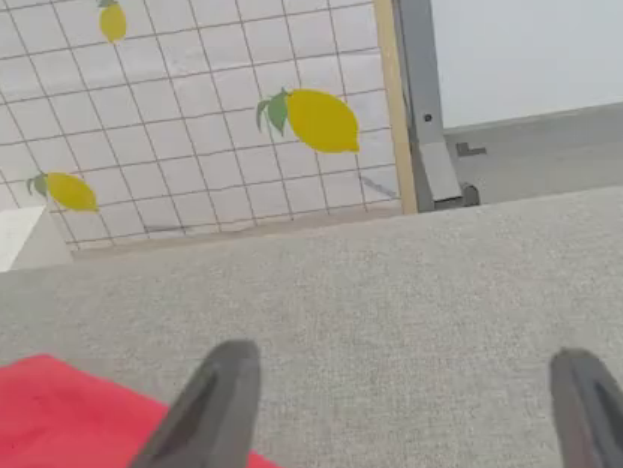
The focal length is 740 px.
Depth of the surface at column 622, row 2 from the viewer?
99.2 centimeters

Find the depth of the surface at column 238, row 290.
39.2 centimeters

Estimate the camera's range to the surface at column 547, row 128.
109.5 centimeters

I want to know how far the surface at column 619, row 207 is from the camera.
40.1 centimeters

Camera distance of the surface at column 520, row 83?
106.3 centimeters

